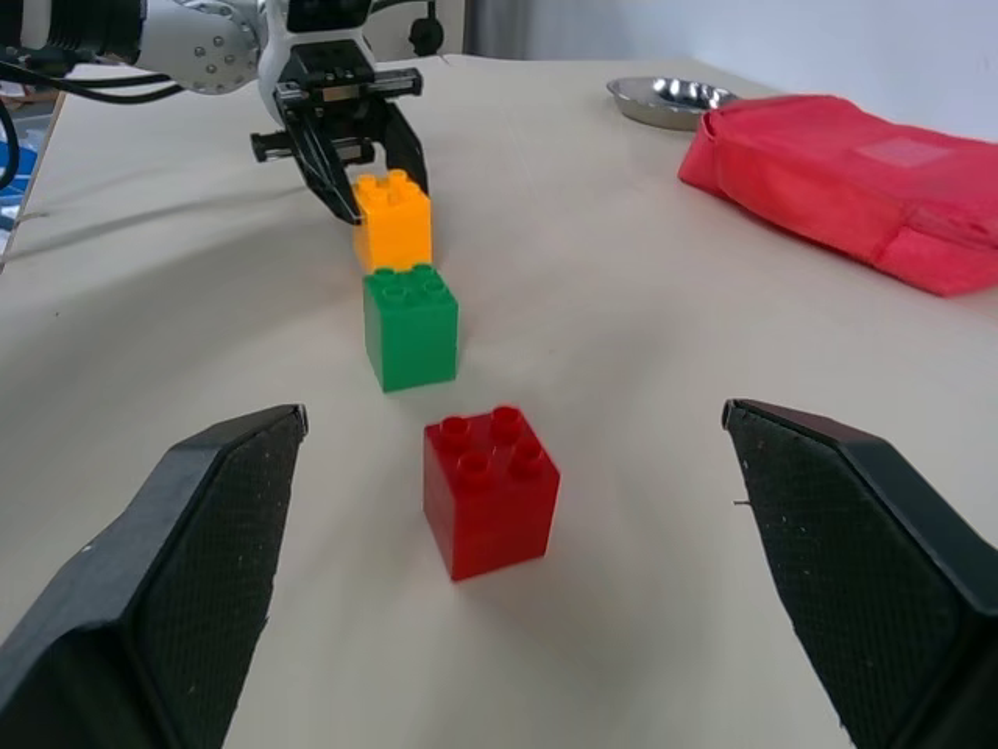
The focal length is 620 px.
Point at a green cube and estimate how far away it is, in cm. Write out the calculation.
Location: (410, 308)
Edge pixels: (409, 272), (414, 386)
Apparent span = √((414 - 409)² + (386 - 272)²) = 114 px
Actual span ≈ 4.7 cm
Distance = focal length × actual span / apparent span = 620 × 4.7 / 114 = 25.6 cm
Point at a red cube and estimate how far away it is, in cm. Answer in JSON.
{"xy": [490, 476], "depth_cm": 16.8}
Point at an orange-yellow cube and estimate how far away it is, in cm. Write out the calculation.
Location: (393, 237)
Edge pixels: (362, 221), (431, 221)
Apparent span = 431 - 362 = 69 px
Actual span ≈ 3.5 cm
Distance = focal length × actual span / apparent span = 620 × 3.5 / 69 = 31.4 cm
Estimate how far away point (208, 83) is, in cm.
36.5
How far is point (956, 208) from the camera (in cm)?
36.2
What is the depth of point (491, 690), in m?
0.16
